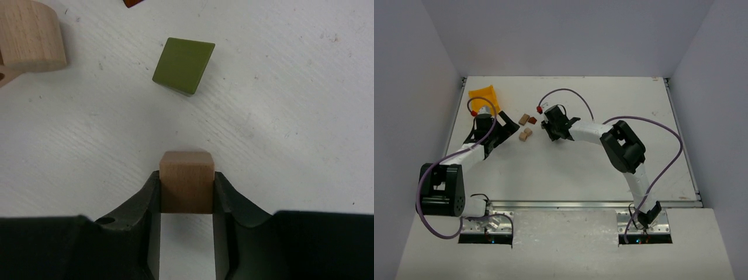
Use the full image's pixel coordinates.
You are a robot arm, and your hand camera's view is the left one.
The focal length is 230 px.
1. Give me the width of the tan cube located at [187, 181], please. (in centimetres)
2.9 centimetres
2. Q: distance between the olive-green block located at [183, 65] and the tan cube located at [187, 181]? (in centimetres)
6.5 centimetres
